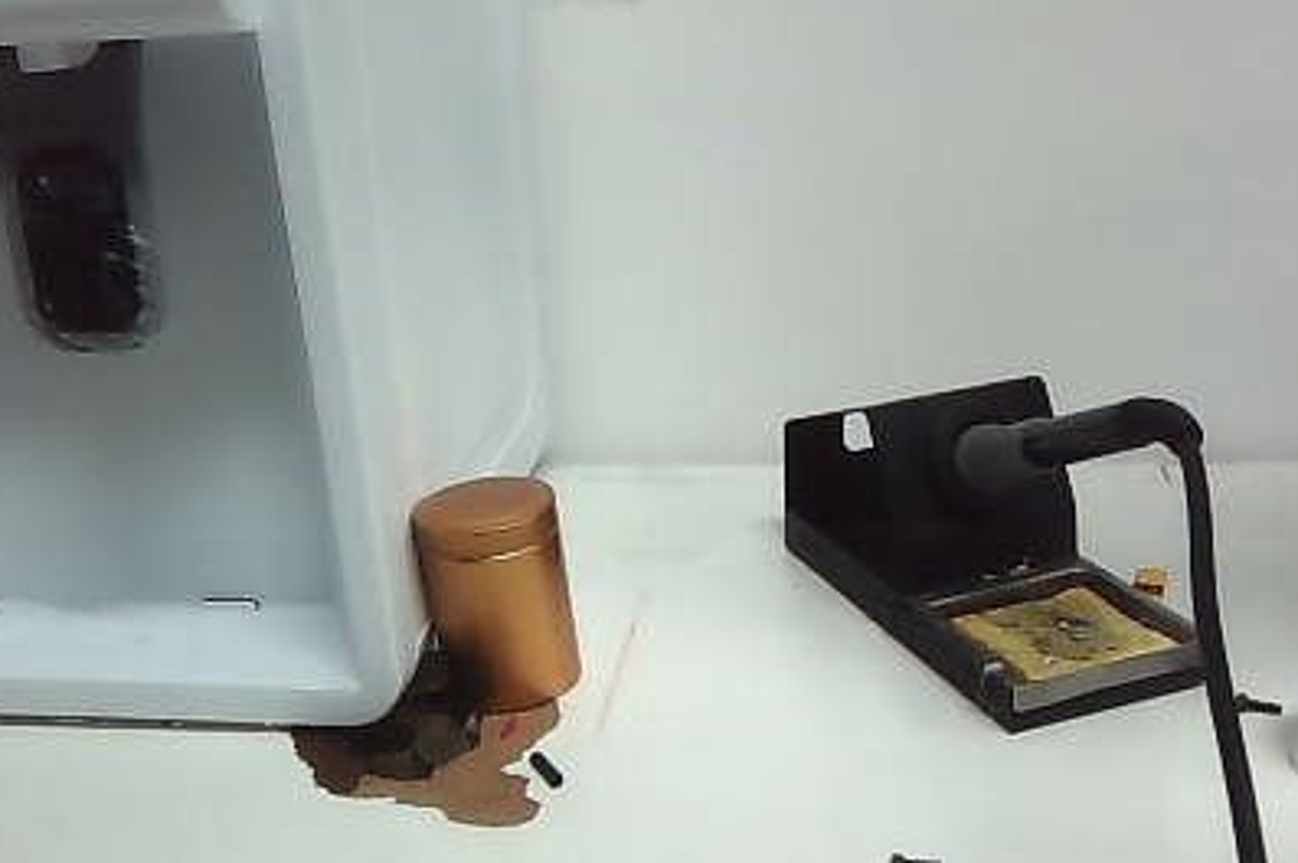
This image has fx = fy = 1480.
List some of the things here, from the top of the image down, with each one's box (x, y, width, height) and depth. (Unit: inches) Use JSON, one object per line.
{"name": "black soldering iron holder", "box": [785, 376, 415, 356], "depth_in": 21.3}
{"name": "copper-colored canister", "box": [412, 477, 167, 236], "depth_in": 18.8}

